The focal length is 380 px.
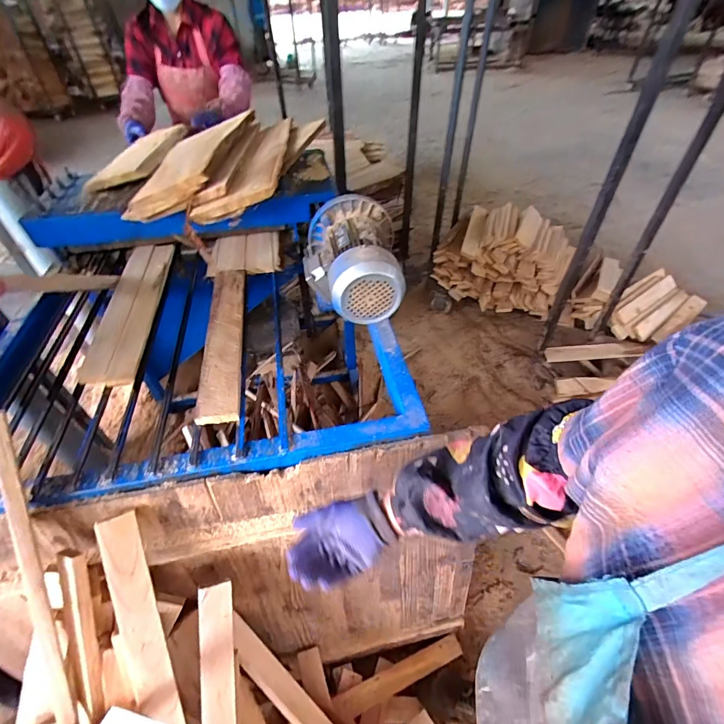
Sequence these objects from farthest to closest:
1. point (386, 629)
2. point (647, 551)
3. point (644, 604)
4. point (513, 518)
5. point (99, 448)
point (99, 448)
point (386, 629)
point (513, 518)
point (647, 551)
point (644, 604)

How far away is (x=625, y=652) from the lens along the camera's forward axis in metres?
0.185

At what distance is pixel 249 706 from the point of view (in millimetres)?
800

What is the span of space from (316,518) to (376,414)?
3.472ft

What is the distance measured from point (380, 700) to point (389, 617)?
18.8 cm

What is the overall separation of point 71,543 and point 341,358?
1.279 metres

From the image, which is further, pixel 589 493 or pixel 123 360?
pixel 123 360

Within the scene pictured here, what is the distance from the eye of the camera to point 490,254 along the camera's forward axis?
1.821 meters

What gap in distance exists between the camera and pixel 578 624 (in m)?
0.223

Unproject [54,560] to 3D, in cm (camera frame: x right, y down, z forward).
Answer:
(-50.6, 32.6, 62.1)

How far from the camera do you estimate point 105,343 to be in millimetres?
745

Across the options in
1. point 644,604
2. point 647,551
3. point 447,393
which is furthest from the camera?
point 447,393

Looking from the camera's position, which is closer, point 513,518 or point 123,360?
point 513,518

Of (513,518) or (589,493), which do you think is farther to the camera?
(513,518)

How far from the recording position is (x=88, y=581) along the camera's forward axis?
1.965 ft

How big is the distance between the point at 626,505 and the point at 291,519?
56.9 cm

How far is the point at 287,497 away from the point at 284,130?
3.115ft

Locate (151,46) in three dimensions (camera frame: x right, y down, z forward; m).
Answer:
(-0.754, -1.131, 1.355)

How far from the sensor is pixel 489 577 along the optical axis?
122.1cm

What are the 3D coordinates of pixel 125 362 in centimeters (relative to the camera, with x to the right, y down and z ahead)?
(-45.2, 0.2, 72.3)

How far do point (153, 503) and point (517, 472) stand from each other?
551 mm

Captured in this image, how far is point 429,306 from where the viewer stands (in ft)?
7.273

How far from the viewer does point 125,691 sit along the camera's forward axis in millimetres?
596
